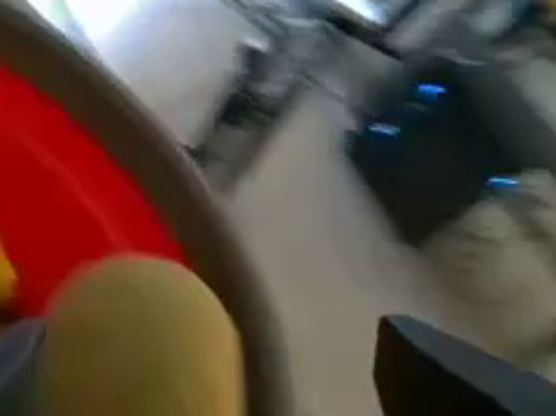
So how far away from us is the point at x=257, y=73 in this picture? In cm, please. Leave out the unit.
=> 174.8
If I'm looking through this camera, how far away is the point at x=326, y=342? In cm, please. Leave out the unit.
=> 208.3
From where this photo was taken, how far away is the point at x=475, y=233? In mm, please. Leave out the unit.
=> 3120
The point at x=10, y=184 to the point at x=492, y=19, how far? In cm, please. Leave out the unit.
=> 290.6
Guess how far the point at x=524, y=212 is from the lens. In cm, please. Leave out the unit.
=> 323.8
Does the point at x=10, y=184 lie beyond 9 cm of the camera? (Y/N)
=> Y
